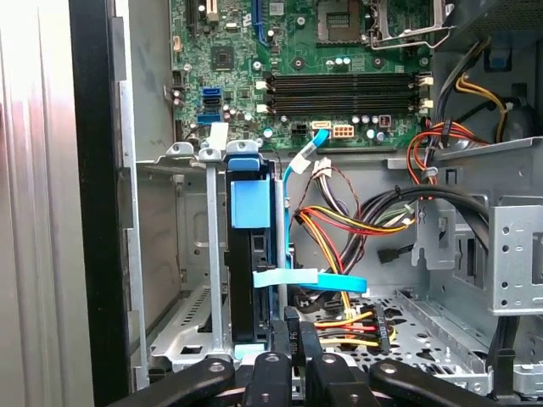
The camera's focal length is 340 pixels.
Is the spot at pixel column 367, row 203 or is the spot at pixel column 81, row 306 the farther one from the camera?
the spot at pixel column 81, row 306

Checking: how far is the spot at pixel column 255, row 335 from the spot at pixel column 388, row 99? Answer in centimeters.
24.4 cm

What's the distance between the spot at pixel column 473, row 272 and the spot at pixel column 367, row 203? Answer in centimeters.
13.7 cm

